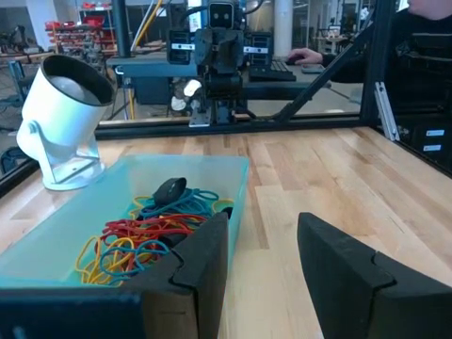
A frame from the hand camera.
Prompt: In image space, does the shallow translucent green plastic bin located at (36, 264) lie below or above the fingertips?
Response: Below

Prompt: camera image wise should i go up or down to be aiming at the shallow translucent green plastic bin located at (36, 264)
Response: Down

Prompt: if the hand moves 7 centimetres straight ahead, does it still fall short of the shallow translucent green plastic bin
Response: Yep

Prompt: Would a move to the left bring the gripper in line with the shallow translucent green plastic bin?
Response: Yep

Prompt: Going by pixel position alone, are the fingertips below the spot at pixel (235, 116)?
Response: Yep

